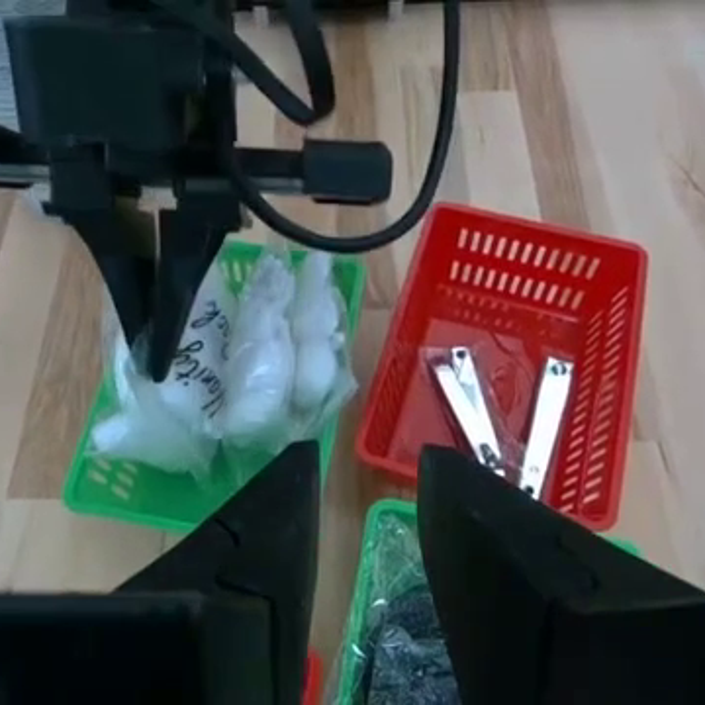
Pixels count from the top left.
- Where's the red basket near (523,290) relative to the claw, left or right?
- For the red basket near (523,290), it's right.
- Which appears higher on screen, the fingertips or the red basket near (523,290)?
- The red basket near (523,290) is higher in the frame.
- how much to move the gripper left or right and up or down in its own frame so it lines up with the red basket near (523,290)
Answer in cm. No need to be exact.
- You'd move 11 cm right and 4 cm down.
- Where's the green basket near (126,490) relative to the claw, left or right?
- For the green basket near (126,490), it's left.
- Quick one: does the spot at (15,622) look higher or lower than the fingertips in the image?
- In the image, the spot at (15,622) appears lower than the fingertips.
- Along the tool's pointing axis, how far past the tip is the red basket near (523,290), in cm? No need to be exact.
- About 26 cm along the axis.
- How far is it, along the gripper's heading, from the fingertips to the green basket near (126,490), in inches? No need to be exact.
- The green basket near (126,490) is 7 in ahead.
